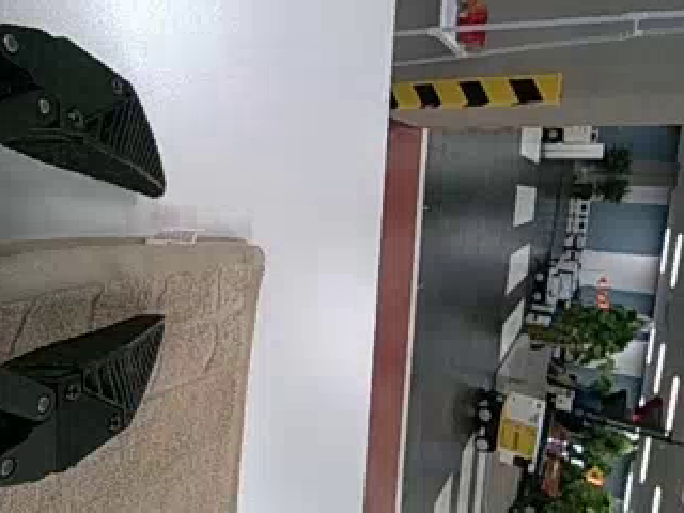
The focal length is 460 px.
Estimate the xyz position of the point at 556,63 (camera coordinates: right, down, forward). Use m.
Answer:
(0.756, -0.683, 1.643)

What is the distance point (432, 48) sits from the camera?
1791 mm

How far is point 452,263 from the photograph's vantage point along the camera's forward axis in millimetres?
3826

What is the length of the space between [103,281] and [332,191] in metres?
0.183

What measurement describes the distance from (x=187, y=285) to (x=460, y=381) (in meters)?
4.633

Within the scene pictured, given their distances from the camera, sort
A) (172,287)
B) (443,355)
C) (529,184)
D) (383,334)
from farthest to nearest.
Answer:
1. (529,184)
2. (443,355)
3. (383,334)
4. (172,287)

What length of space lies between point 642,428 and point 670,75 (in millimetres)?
5356

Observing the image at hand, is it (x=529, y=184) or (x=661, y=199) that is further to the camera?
(x=661, y=199)

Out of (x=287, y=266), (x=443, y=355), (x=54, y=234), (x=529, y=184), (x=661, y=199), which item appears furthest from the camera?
(x=661, y=199)

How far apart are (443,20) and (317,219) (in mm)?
1412

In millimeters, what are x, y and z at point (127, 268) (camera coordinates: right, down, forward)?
(-93, 5, 197)

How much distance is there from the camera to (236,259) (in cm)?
25.1

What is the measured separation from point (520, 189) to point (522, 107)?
4.722 metres

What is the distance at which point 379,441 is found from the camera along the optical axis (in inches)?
113.68

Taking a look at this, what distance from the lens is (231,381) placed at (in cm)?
25.9

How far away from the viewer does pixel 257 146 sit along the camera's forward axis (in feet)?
0.858

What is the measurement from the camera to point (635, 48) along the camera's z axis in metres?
1.521

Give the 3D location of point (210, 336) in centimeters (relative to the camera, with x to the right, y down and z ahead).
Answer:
(-7.0, 4.3, 24.4)

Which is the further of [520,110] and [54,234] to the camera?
[520,110]

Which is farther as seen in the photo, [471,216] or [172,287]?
[471,216]

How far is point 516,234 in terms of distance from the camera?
6.495 m

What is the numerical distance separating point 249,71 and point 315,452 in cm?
28.0

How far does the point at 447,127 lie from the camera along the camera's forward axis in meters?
2.511
